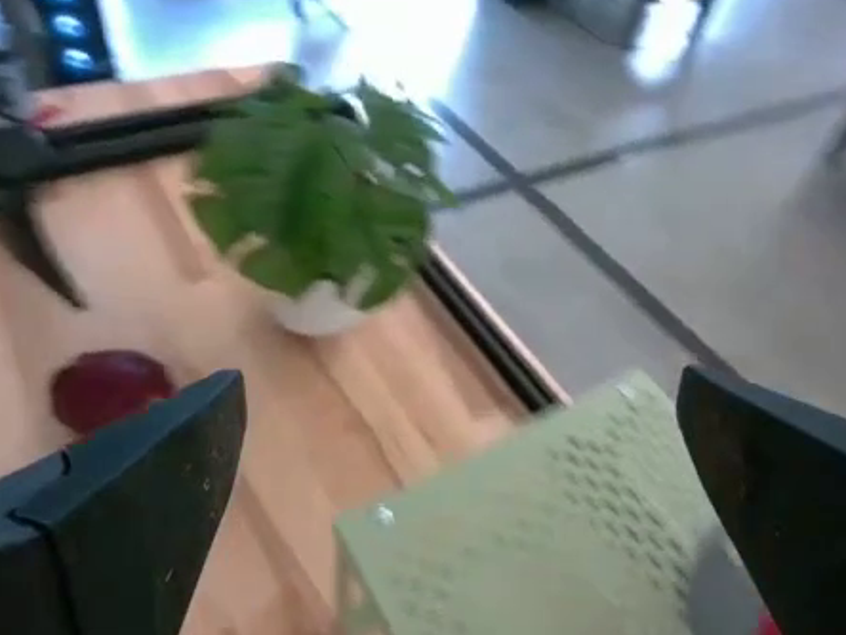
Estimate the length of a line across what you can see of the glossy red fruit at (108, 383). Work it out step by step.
Actual size ~ 7.7 cm
Endpoints: (53, 407), (158, 363)
Size in pixels = sqrt((158 - 53)**2 + (407 - 363)**2) = 114 px
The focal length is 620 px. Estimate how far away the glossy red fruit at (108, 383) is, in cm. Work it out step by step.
Distance from the camera = focal length * actual size / size in pixels = 620 * 7.7 / 114 = 41.9 cm
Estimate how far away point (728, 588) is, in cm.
30.4
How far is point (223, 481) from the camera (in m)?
0.097
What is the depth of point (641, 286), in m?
1.968
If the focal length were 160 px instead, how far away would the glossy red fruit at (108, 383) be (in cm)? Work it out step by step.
Distance from the camera = focal length * actual size / size in pixels = 160 * 7.7 / 114 = 10.8 cm
